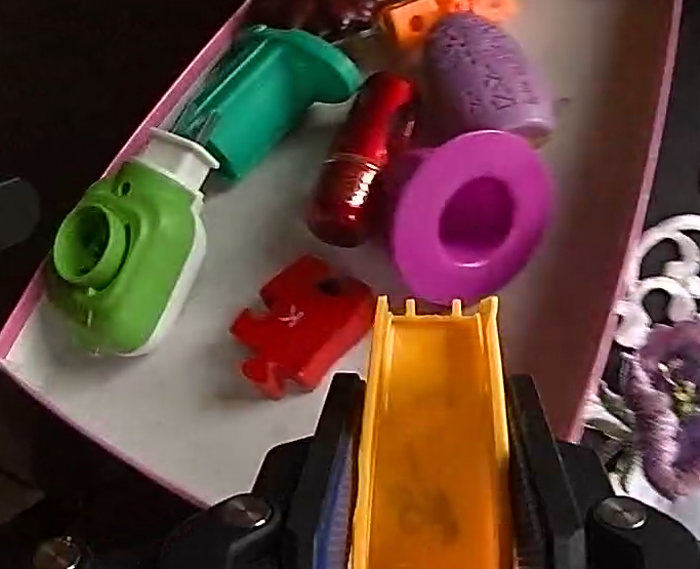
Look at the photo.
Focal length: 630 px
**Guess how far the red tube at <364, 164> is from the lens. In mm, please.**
216 millimeters

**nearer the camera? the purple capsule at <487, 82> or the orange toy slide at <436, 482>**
the orange toy slide

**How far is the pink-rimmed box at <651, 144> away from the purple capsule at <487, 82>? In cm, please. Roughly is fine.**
6 centimeters

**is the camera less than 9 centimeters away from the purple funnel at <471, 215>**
no

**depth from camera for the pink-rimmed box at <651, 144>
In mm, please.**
188 millimeters

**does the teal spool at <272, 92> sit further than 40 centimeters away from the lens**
no

